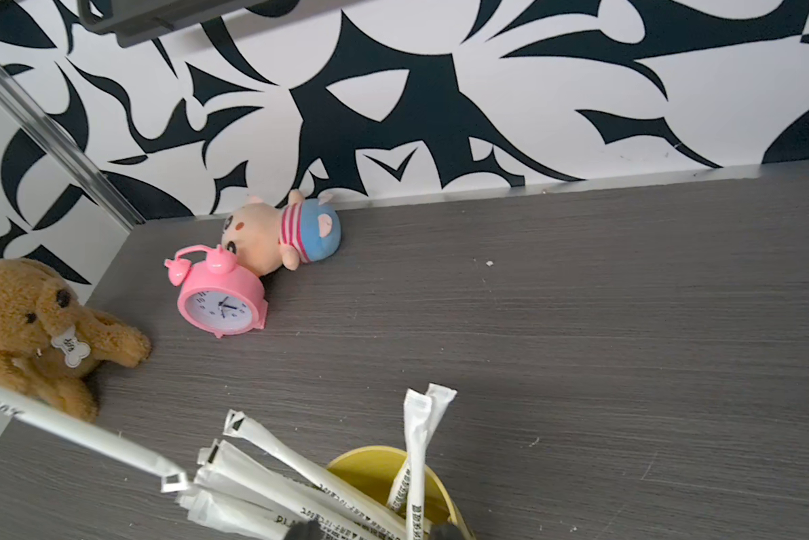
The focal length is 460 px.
Input: Relative to the camera, where is the brown plush? Axes are x right, y down, z forward; units are m.
Output: [-0.421, 0.026, 0.531]
Input: pos of the pink alarm clock relative to cam, x right, y down, z forward, in m
Output: [-0.198, 0.011, 0.569]
Input: Can you work out the 3D position of the yellow cup relative to the camera? Please use x right, y down, z forward and give the numbers in m.
Output: [-0.010, 0.119, 0.322]
